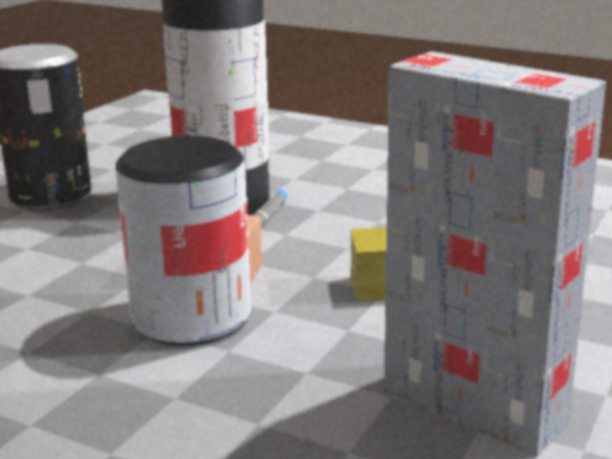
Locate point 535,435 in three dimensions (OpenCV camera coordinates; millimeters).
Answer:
(112, 101, 444)

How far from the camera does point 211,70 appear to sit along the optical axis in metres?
0.671

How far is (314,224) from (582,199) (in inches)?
12.68

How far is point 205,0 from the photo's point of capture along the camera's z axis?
650 millimetres

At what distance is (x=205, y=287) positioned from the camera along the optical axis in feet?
1.756

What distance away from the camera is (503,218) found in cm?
41.5

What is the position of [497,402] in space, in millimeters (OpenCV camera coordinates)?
(95, 86, 453)

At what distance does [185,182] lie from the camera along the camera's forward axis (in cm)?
50.6

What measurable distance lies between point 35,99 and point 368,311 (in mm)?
313

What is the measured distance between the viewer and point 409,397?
1.613ft

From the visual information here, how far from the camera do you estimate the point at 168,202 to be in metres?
0.510

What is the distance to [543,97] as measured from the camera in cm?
38.1

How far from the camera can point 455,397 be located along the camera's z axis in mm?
470

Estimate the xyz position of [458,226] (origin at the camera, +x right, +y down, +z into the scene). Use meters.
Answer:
(0.073, -0.001, 0.433)
